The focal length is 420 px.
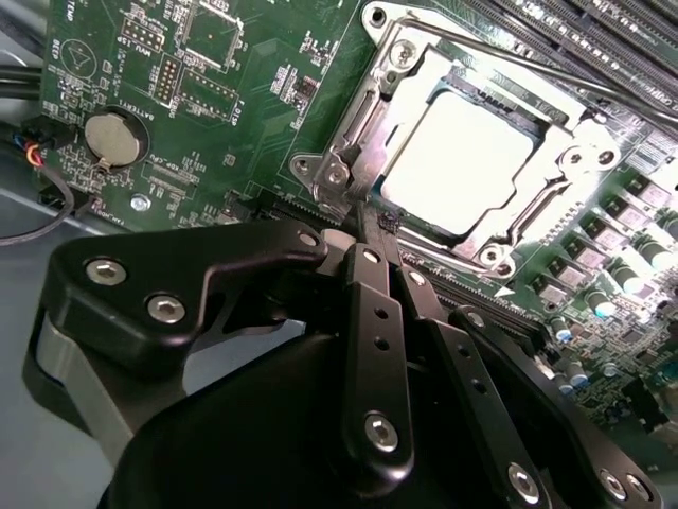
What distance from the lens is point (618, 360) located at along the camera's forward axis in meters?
0.200

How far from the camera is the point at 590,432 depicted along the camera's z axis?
3.47 inches

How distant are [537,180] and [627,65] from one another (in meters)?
0.043

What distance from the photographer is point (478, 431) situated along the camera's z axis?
0.234 ft

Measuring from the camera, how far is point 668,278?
174 millimetres

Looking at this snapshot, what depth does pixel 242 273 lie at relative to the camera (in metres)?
0.091

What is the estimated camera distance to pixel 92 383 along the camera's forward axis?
0.214 feet

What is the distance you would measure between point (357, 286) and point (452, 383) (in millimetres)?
30

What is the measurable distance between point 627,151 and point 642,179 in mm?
13

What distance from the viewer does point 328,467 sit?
0.204ft

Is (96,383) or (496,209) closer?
(96,383)

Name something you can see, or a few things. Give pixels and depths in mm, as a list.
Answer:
- cpu cover [370,112]: 140 mm

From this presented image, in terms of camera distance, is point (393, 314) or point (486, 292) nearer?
point (393, 314)

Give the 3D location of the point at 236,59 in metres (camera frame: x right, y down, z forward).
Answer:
(-0.034, -0.065, 0.140)

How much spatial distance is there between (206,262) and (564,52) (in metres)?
0.126

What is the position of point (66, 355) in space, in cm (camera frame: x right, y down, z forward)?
(-4.5, 1.7, 6.9)

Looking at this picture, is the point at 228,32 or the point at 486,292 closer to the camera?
the point at 228,32

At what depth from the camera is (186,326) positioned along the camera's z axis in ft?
0.226
